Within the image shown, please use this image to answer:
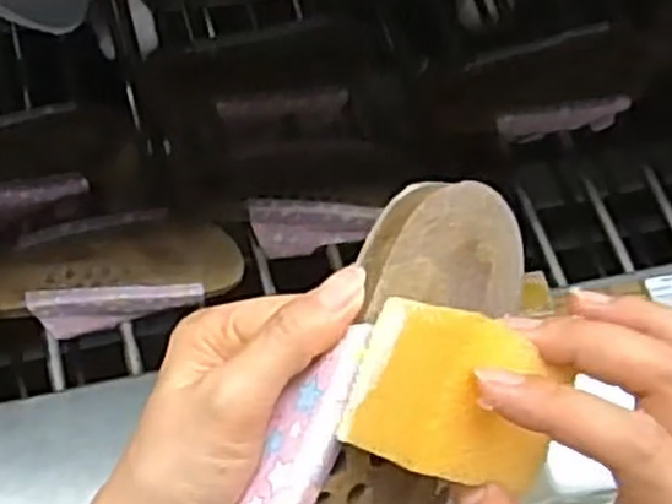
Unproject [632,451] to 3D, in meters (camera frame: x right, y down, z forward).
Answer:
(0.073, 0.051, 0.231)

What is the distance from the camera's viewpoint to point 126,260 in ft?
2.40

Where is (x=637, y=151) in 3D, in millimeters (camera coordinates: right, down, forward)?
(380, -123, 1230)

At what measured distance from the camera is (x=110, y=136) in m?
0.81

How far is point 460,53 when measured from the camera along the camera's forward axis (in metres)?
0.97

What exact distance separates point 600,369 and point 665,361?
0.02 metres

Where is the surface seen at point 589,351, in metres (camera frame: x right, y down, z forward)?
(0.070, 0.029, 0.259)

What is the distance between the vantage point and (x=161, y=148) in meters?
0.81

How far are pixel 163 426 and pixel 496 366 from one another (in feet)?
0.34

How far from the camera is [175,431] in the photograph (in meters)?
0.27

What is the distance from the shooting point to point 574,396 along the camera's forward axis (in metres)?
0.24

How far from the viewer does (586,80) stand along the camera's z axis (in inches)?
39.07

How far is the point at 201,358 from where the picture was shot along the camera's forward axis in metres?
0.29

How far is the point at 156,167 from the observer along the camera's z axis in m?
0.82
